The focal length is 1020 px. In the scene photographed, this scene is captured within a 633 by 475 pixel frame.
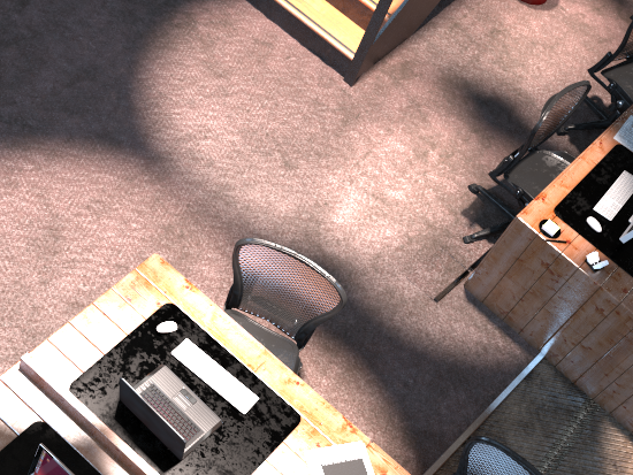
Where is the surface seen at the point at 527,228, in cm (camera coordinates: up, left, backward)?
(5, -117, -578)

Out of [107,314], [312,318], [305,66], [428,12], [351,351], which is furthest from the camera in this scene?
[428,12]

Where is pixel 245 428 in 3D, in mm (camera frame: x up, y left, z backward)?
(-853, 316, -4514)

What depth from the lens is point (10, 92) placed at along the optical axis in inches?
243

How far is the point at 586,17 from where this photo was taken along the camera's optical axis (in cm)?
832

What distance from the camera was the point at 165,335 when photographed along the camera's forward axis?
4.67 metres

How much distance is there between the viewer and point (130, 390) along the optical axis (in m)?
4.18

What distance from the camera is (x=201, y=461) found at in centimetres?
436

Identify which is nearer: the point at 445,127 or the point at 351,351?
the point at 351,351

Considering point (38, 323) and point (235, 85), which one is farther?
point (235, 85)

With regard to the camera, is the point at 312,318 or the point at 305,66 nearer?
the point at 312,318

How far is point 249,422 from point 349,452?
48cm

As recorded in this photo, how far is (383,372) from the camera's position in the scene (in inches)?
229

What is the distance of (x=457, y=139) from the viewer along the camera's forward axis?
7.09m

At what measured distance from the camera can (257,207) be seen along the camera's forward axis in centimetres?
622

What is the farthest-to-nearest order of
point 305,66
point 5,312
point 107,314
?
point 305,66, point 5,312, point 107,314

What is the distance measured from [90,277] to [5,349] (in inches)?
25.5

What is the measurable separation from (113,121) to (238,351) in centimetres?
218

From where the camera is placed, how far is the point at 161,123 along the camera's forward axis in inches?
252

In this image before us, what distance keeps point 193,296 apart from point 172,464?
0.88 meters

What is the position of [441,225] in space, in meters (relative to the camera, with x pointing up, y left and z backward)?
(0.07, -0.79, -6.58)

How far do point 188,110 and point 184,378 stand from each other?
243 cm

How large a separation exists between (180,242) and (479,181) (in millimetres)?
2163
